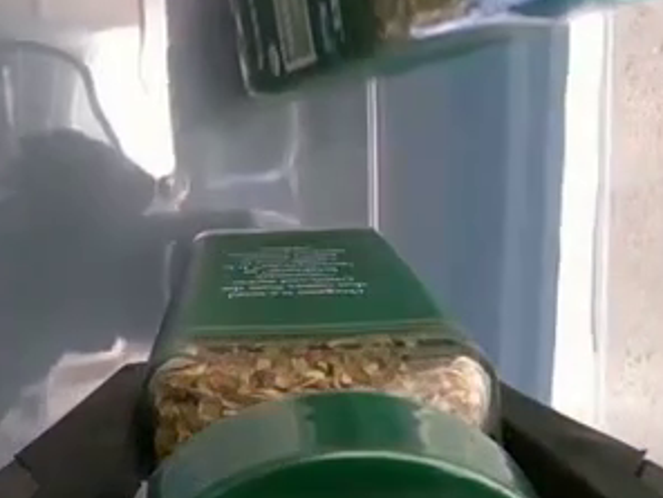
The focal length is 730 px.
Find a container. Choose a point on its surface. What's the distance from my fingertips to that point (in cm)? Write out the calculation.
Where the fingertips would meet: at (308, 405), depth ~ 10.9 cm
Container: at (305, 315), depth ~ 9.2 cm
Forward = object depth - fingertip depth = 9.2 - 10.9 = -1.7 cm
Right of the fingertips ~ -0.2 cm
Down from the fingertips ~ -1.4 cm
Distance = sqrt(forward**2 + right**2 + down**2) = sqrt((-1.7)**2 + (-0.2)**2 + (-1.4)**2) = 2.2 cm
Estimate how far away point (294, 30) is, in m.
0.153
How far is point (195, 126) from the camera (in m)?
0.199
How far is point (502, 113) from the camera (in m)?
0.215
